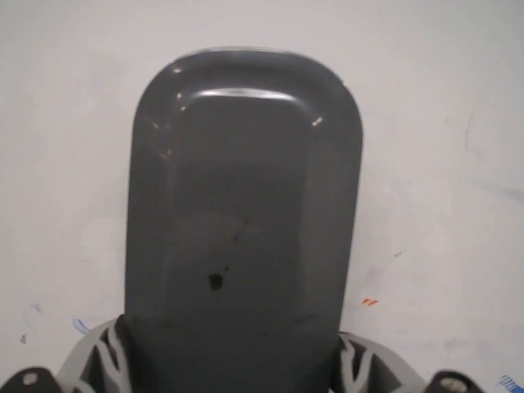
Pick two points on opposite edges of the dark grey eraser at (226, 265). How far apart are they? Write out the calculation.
Actual size ≈ 6.3 cm
Edge pixels: (125, 258), (347, 275)
Size in the image = √((347 - 125)² + (275 - 258)²) = 223 px
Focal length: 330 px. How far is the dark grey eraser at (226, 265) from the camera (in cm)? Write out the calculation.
Distance = focal length × actual size / size in the image = 330 × 6.3 / 223 = 9.3 cm
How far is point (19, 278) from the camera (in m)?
0.125
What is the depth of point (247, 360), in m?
0.093
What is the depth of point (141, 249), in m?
0.095
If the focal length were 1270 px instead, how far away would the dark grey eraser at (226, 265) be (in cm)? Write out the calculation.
Distance = focal length × actual size / size in the image = 1270 × 6.3 / 223 = 35.9 cm
